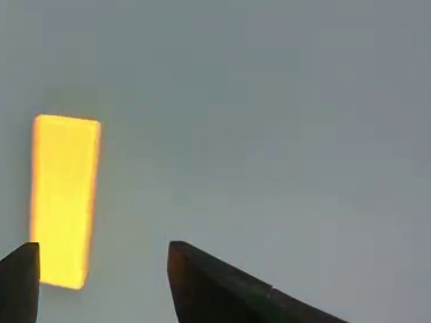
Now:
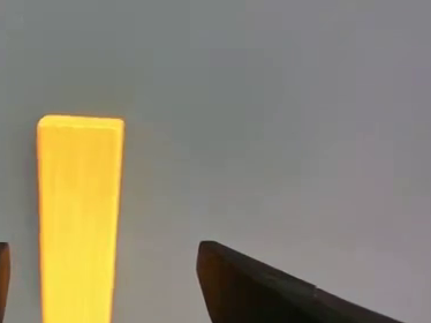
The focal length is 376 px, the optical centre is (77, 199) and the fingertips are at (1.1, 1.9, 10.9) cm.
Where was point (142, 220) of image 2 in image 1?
[114, 201]
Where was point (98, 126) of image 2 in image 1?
[80, 126]
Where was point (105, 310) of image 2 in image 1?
[80, 265]
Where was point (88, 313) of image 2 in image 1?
[67, 271]
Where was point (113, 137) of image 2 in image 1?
[91, 136]
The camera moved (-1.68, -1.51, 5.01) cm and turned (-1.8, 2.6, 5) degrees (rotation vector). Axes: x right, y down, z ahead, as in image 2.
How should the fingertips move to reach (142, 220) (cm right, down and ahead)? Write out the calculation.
In image 1: (114, 201)
Lens distortion: small
Corrected for the turn = (114, 201) rotated by (1.8, -2.6, -5) degrees = (96, 187)
Parallax in x = 96 - 142 = -46 px
Pixels from centre = 96 - 77 = 19 px
Depth = (focal length * move right - pixels from centre * move ahead) / parallax = (376 * (-1.68) - 19 * 5.01) / (-46) = (-631.68 - 95.19) / (-46) = -726.87 / (-46) = 15.8 cm
Right of the camera = (x - centre x) * depth / focal length = (142 - 77) * 15.8 / 376 = 2.7 cm
Down from the camera = (y - centre y) * depth / focal length = (220 - 199) * 15.8 / 376 = 0.9 cm
Offset = (right, down, depth) - fingertips = (2.7, 0.9, 15.8) - (1.1, 1.9, 10.9) = (1.6, -1.0, 4.9) cm
Between the fingers? no
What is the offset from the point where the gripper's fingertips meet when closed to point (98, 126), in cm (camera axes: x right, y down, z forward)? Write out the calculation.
In image 1: (80, 126)
Lens distortion: small
Corrected for the turn = (80, 126) rotated by (1.8, -2.6, -5) degrees = (56, 114)
Parallax in x = 56 - 98 = -42 px
Pixels from centre = 56 - 77 = -21 px
Depth = (focal length * move right - pixels from centre * move ahead) / parallax = (376 * (-1.68) - (-21) * 5.01) / (-42) = (-631.68 - (-105.21)) / (-42) = -526.47 / (-42) = 12.5 cm
Right of the camera = (x - centre x) * depth / focal length = (98 - 77) * 12.5 / 376 = 0.7 cm
Down from the camera = (y - centre y) * depth / focal length = (126 - 199) * 12.5 / 376 = -2.4 cm
Offset = (right, down, depth) - fingertips = (0.7, -2.4, 12.5) - (1.1, 1.9, 10.9) = (-0.4, -4.3, 1.6) cm
Between the fingers? no
